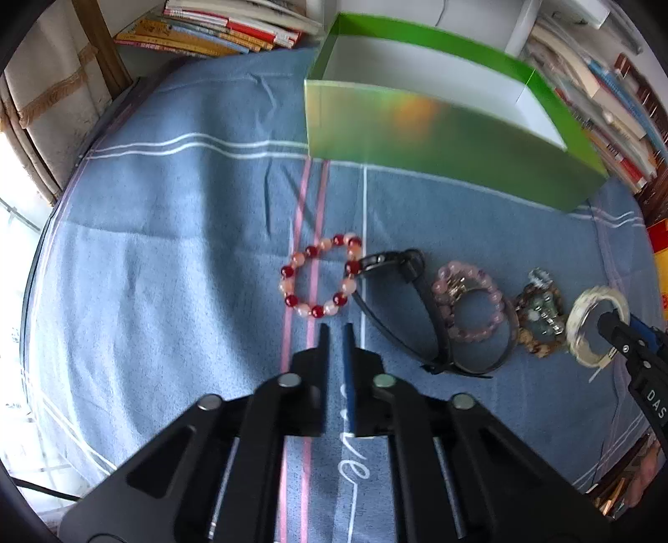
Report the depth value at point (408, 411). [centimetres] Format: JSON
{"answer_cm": 5.9}
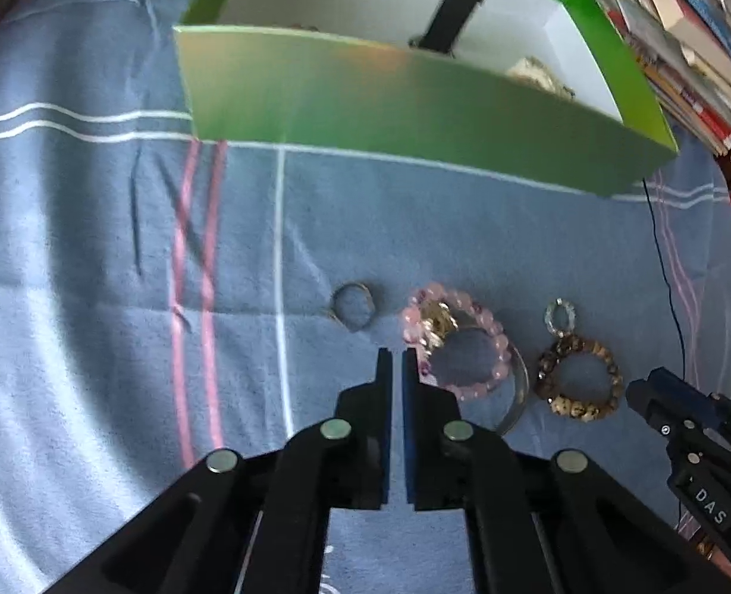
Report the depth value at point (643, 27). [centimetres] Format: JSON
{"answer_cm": 19.2}
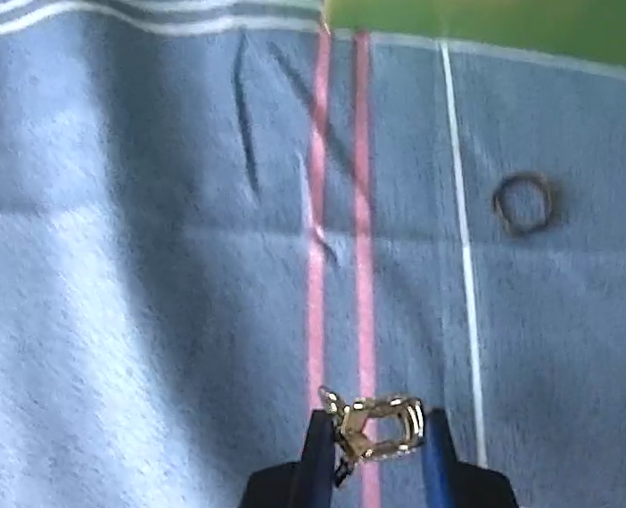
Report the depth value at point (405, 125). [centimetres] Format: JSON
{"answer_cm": 18.2}
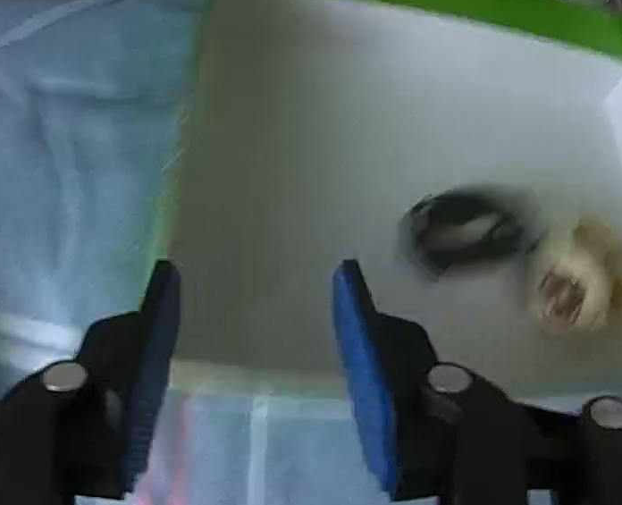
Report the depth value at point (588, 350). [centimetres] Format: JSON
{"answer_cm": 26.4}
